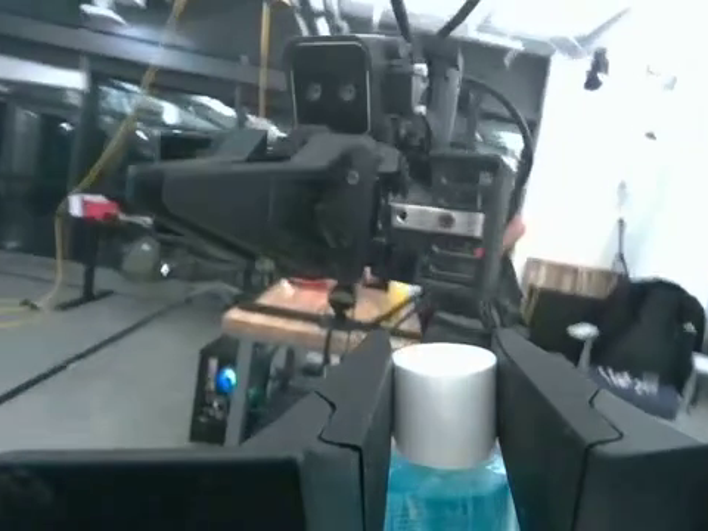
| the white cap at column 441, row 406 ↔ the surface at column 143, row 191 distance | 0.4 ft |
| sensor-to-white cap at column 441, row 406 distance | 0.3 ft |
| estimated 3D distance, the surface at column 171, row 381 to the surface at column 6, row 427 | 2.7 ft |
